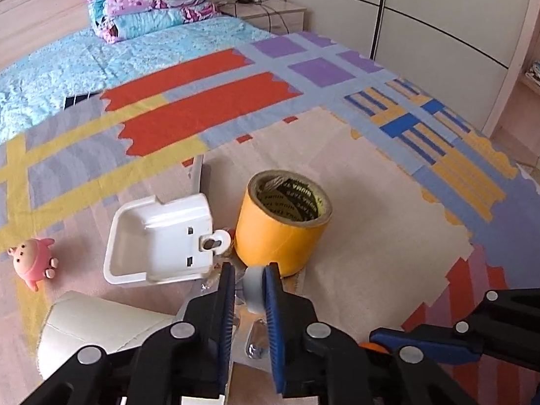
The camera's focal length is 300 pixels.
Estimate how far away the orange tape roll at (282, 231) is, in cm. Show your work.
True span ≈ 4.2 cm
Opposite edges: (240, 209), (321, 235)
Span in pixels = sqrt((321 - 240)^2 + (235 - 209)^2) = 85 px
Distance = focal length * true span / span in pixels = 300 * 4.2 / 85 = 14.8 cm
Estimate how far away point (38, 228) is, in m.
0.184
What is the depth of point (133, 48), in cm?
104.1
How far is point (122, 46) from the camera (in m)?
1.067
